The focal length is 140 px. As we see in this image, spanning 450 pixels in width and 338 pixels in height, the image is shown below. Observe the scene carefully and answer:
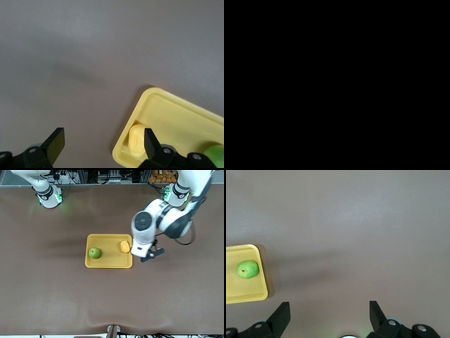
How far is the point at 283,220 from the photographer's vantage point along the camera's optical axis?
0.580 meters

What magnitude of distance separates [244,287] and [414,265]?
31.01 inches

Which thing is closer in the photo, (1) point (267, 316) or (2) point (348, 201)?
(2) point (348, 201)

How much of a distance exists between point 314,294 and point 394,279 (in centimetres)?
37.8

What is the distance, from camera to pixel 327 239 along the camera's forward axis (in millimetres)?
592

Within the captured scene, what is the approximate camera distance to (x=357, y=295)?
640 mm

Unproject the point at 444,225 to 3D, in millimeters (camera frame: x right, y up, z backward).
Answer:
(447, 122, -569)

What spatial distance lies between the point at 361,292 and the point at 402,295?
19.2cm

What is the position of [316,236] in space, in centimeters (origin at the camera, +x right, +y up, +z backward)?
(-9.9, 7.9, -59.0)

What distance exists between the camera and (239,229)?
1.938 ft

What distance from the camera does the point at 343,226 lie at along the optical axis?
1.900 ft

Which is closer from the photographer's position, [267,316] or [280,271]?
[280,271]

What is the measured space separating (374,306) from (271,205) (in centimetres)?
60.0

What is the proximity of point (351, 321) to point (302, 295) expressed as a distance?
273 mm

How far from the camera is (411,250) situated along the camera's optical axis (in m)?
0.592

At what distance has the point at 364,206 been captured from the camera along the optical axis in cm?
56.1

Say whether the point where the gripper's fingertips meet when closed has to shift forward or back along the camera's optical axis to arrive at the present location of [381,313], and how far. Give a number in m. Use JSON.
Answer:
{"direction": "back", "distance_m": 0.042}

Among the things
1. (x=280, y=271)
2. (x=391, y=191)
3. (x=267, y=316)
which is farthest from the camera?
(x=267, y=316)

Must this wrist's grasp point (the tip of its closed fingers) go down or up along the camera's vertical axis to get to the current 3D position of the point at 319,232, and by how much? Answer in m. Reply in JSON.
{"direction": "up", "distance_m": 0.154}

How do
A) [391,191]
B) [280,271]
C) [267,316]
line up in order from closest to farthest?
[391,191]
[280,271]
[267,316]

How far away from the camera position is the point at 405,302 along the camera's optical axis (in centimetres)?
64.2

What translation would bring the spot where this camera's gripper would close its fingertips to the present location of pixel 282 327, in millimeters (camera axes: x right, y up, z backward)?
(-44, -11, 34)

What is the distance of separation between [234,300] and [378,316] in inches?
29.18

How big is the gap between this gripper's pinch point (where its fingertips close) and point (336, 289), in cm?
48.5

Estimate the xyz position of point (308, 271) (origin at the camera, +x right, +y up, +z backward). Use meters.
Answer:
(-0.140, -0.077, -0.622)

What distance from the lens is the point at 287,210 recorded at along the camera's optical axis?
1.874ft

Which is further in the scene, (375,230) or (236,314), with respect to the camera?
(236,314)
